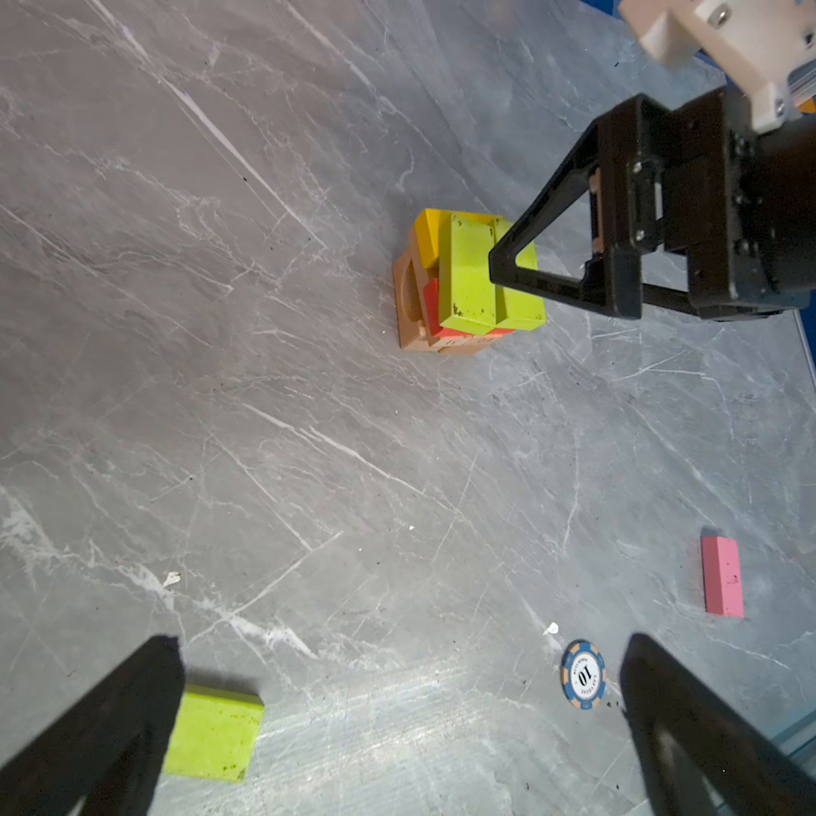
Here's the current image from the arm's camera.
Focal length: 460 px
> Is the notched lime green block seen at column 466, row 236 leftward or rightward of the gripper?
Right
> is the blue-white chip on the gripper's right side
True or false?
True
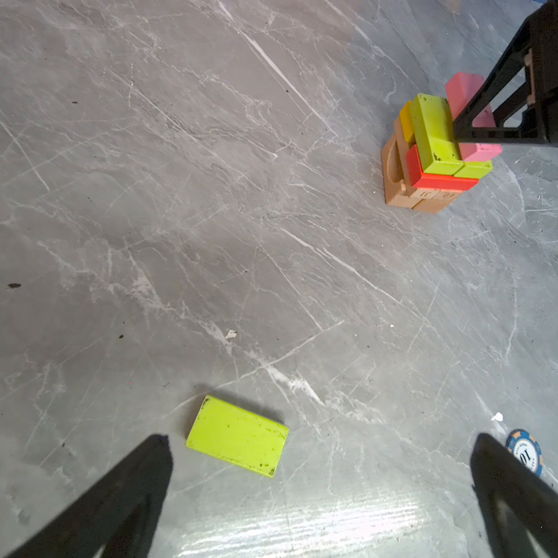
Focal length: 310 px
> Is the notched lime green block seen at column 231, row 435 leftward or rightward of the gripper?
Left
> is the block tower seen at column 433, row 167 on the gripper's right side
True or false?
True
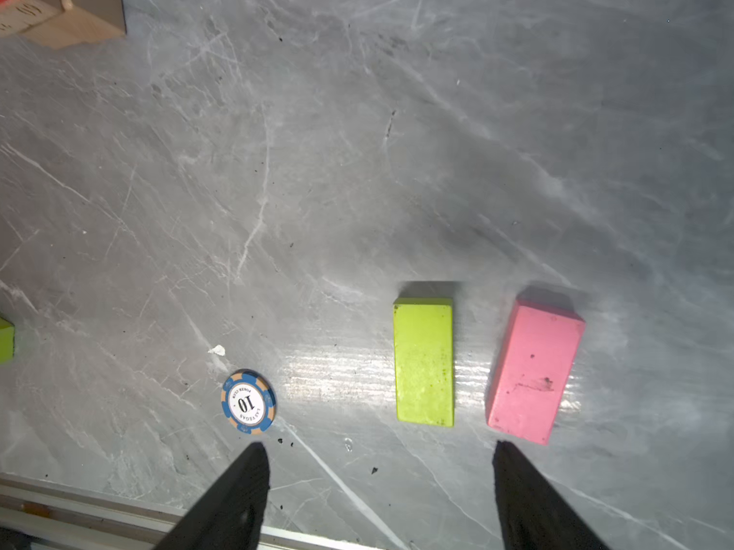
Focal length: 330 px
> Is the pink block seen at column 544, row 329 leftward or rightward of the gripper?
Right
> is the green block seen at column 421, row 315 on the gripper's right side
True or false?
True
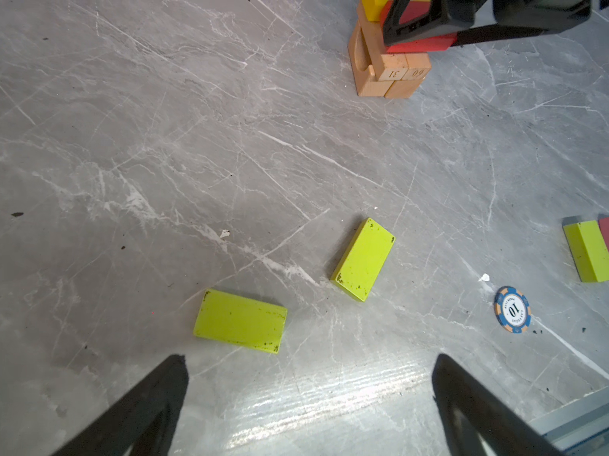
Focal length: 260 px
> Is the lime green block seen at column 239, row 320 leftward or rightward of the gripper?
Left
